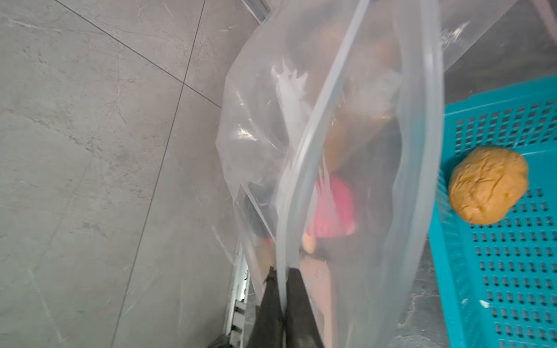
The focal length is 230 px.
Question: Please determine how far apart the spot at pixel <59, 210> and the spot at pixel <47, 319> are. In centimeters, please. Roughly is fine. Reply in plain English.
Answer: The real-world distance between the spot at pixel <59, 210> and the spot at pixel <47, 319> is approximately 12 centimeters.

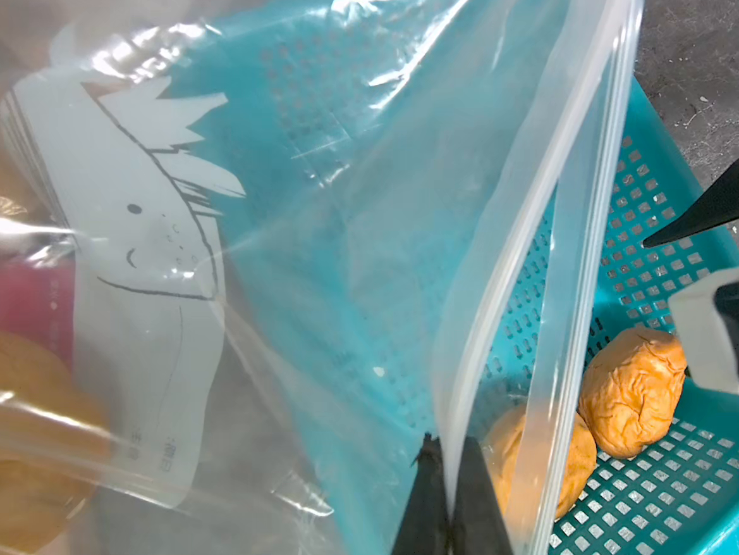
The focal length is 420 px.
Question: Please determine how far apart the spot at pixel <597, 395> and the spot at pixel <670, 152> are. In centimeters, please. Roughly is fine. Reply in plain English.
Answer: The real-world distance between the spot at pixel <597, 395> and the spot at pixel <670, 152> is approximately 17 centimeters.

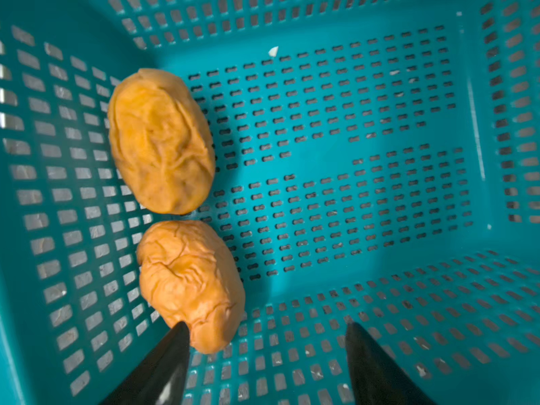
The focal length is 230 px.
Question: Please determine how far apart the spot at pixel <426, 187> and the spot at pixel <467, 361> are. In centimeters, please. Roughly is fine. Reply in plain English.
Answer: The real-world distance between the spot at pixel <426, 187> and the spot at pixel <467, 361> is approximately 12 centimeters.

